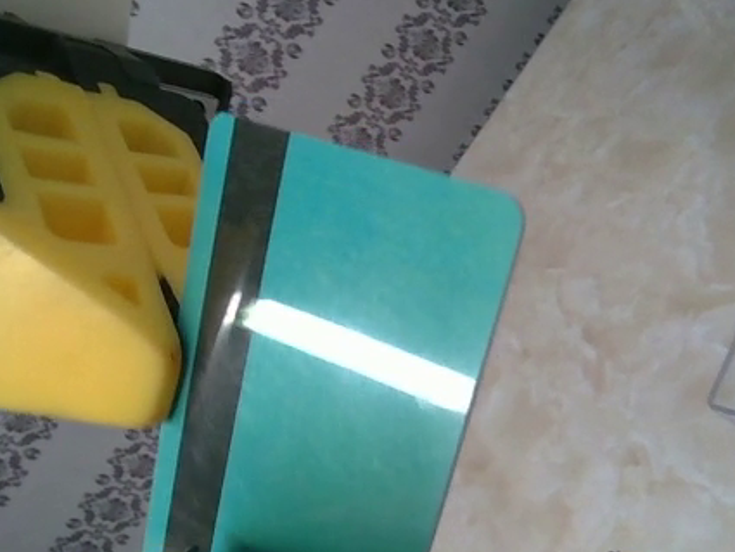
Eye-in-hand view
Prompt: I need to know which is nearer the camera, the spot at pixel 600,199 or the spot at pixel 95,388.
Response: The closer one is the spot at pixel 95,388.

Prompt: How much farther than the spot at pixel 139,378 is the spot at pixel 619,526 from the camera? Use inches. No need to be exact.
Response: Approximately 10 inches.

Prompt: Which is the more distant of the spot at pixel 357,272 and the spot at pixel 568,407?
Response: The spot at pixel 568,407 is further away.

